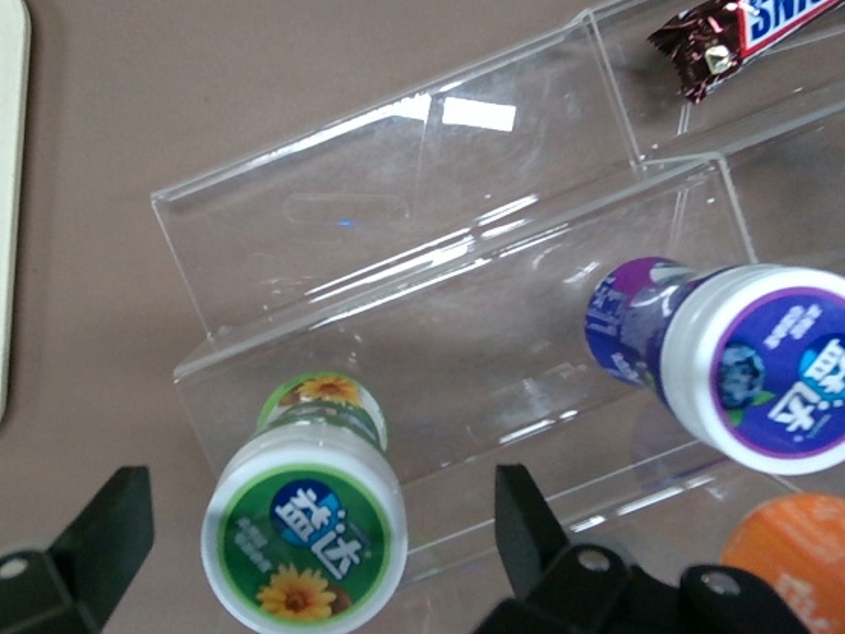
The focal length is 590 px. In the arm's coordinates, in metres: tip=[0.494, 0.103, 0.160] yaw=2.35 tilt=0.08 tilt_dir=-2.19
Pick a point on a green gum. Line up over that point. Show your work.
Green gum: at (309, 528)
Going straight down, the gripper lands at: (328, 471)
Gap right in the picture ≈ -0.006 m
Gap up in the picture ≈ -0.013 m
Picture right, in the arm's axes = (cos(yaw), sin(yaw)) = (cos(2.35), sin(2.35)) = (-0.703, 0.711)
Picture up, in the arm's axes = (-sin(yaw), cos(yaw)) = (-0.711, -0.703)
Move = gap right × picture right + gap up × picture up = -0.006 × (-0.703, 0.711) + (-0.013) × (-0.711, -0.703) = (0.013, 0.005) m
Target = tip + move = (0.494, 0.103) + (0.013, 0.005) = (0.507, 0.108) m
Length of the move = √(0.013² + 0.005²) = 0.014 m
Already lined up (within 0.02 m)? 0.014 < 0.02, so yes
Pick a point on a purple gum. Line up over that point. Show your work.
Purple gum: at (746, 353)
Going straight down, the gripper lands at: (328, 471)
Gap right in the picture ≈ 0.109 m
Gap up in the picture ≈ 0.030 m
Picture right, in the arm's axes = (cos(yaw), sin(yaw)) = (cos(2.35), sin(2.35)) = (-0.703, 0.711)
Picture up, in the arm's axes = (-sin(yaw), cos(yaw)) = (-0.711, -0.703)
Move = gap right × picture right + gap up × picture up = 0.109 × (-0.703, 0.711) + 0.030 × (-0.711, -0.703) = (-0.098, 0.056) m
Target = tip + move = (0.494, 0.103) + (-0.098, 0.056) = (0.396, 0.159) m
Length of the move = √((-0.098)² + 0.056²) = 0.113 m
Already lined up (within 0.02 m)? 0.113 ≥ 0.02, so no
